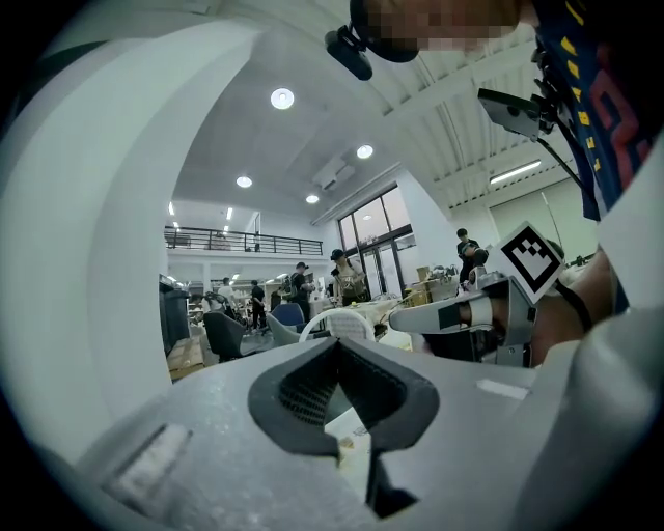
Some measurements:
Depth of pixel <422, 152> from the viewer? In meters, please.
~1.660 m.

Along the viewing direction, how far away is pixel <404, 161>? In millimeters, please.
~1626 mm.

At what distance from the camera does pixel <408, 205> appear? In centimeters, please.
~469.8 cm.

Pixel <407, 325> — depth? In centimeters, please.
~15.5 cm.

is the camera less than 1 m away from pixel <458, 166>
No.

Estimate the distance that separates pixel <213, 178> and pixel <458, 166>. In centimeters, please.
~643.1 cm.

